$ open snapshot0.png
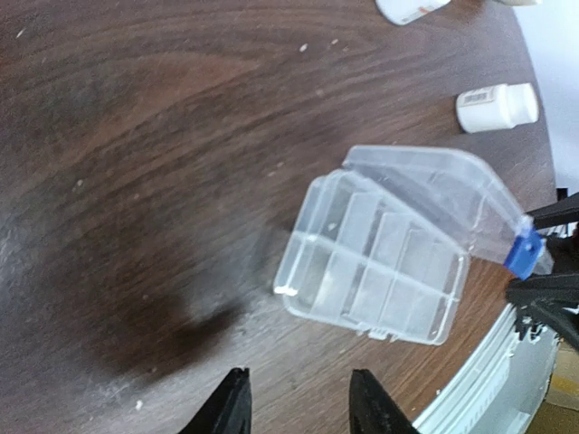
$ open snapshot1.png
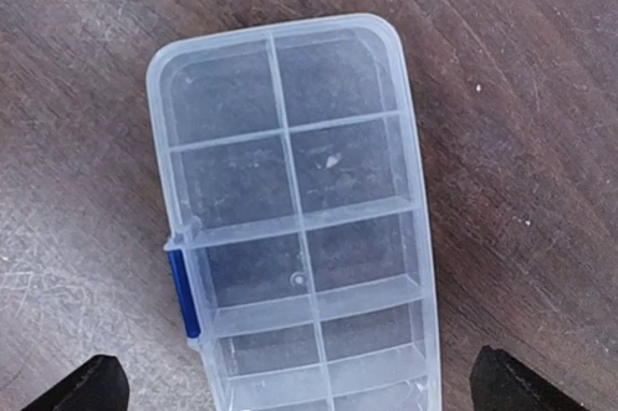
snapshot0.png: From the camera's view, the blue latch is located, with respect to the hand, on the right.
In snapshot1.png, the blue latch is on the left.
